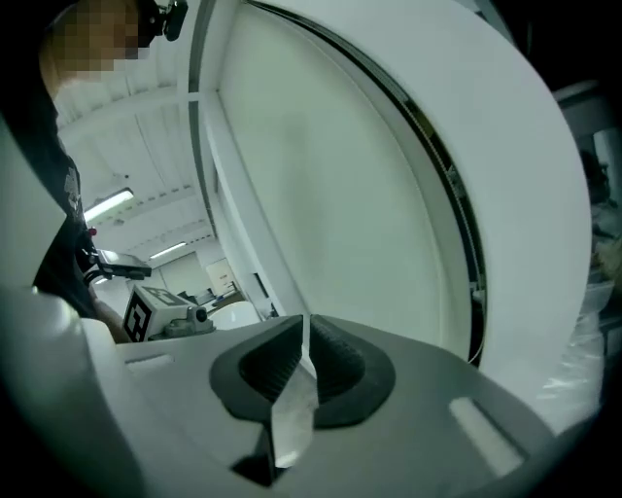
Out of point (281, 257) and the blind at (330, 194), which one is the farther away?
=> point (281, 257)
How much deeper does point (180, 198) sit in the image than point (349, 131)?
=> 175.6 cm
I need to know: is point (192, 209) nearer the camera than point (256, 263) is?
=> no
Guess how far point (320, 310) is from the lens.
=> 64.4 cm
What's the straight distance from the blind at (330, 194) over to point (282, 150)?
=> 24.2 cm
Please report the distance between the lens and point (282, 150).
=> 42.5 cm
